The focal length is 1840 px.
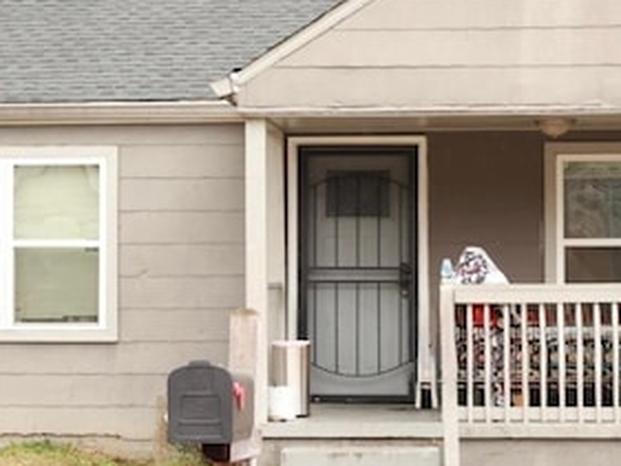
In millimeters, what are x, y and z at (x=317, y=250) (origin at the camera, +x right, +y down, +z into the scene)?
(51, 138, 14293)

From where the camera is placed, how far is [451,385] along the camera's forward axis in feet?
38.3

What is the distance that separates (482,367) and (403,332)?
72.1 inches

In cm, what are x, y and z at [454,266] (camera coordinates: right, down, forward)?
(111, 26, 1426)

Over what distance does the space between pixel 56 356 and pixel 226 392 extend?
27.6ft

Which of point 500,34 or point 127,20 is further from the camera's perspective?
point 127,20

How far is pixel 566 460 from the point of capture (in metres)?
11.9

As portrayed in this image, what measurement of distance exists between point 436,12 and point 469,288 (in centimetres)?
183

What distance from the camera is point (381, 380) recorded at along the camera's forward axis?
563 inches

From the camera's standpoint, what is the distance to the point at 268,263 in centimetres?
1267

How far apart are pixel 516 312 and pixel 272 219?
1.85m

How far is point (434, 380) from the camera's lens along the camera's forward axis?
13719 millimetres

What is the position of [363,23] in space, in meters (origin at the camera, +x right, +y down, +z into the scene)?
(0.35, -1.38, 12.18)

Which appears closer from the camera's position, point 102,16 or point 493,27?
point 493,27

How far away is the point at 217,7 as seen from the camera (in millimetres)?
15079

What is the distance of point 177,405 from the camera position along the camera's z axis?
528cm

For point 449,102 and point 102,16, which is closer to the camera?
point 449,102

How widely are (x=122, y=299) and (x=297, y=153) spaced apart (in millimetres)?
1833

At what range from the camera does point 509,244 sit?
14199 millimetres

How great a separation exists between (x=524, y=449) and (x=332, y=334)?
272 centimetres

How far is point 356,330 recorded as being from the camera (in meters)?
14.3
